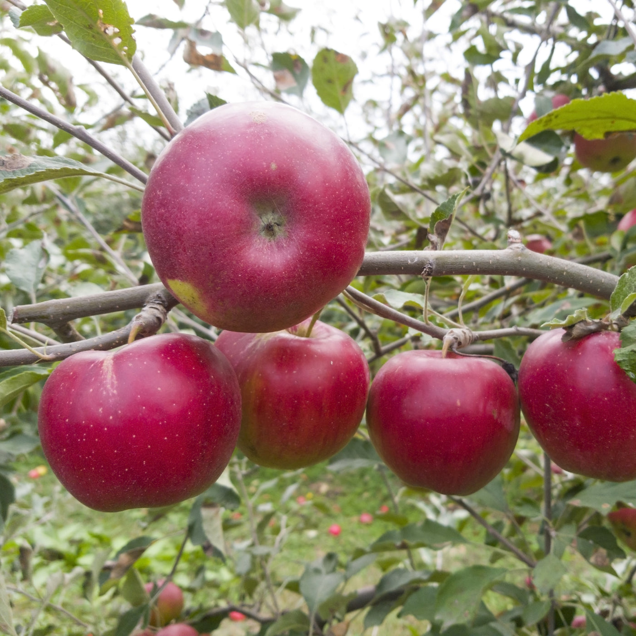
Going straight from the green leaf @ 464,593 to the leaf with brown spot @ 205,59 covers 430 mm.
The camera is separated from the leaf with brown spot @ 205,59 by 560 mm.
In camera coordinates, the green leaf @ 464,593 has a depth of 529 mm.
